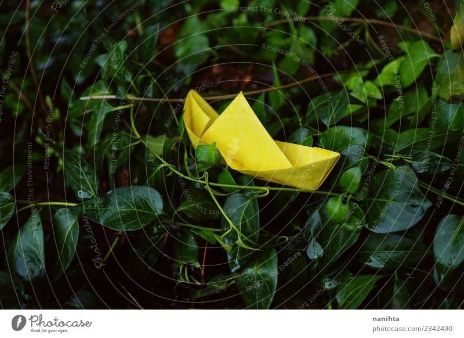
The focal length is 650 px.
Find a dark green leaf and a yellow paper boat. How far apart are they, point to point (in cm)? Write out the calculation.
Dark green leaf: at (123, 208), depth ≈ 48.2 cm
Yellow paper boat: at (255, 144), depth ≈ 48.9 cm
Gap in the image plane ≈ 10.8 cm
Depth gap = 48.9 - 48.2 = 0.7 cm
Total distance = √(gap in the image plane² + depth gap²) = √(10.8² + 0.7²) = 10.8 cm
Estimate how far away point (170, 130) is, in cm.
53.7
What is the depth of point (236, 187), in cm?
47.7
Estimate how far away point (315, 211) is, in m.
0.48
